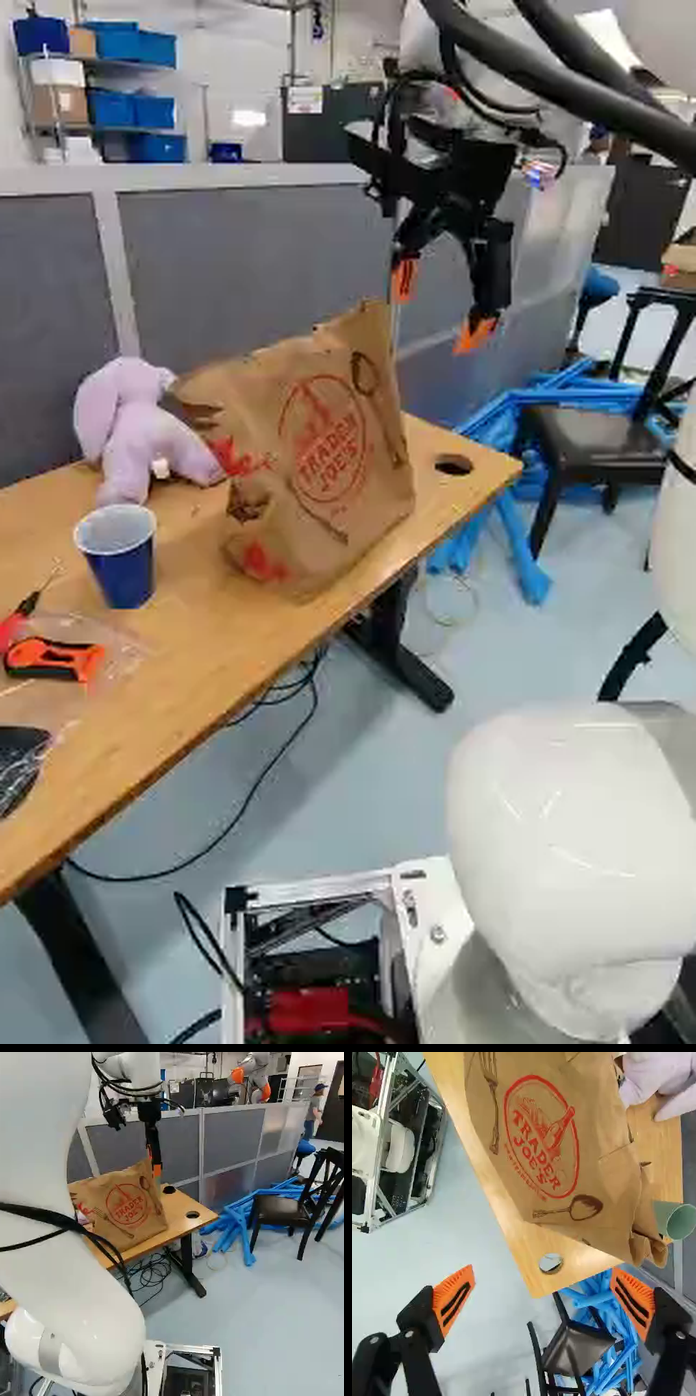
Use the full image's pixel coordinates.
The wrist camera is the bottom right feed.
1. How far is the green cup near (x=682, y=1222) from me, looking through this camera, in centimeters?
39.8
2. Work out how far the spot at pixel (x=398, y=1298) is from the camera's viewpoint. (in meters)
1.276
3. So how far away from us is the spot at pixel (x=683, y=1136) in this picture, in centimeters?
50.0
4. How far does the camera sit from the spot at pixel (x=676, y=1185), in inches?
20.3
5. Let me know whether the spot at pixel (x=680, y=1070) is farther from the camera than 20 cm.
Yes
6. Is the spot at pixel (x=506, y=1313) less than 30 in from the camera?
No
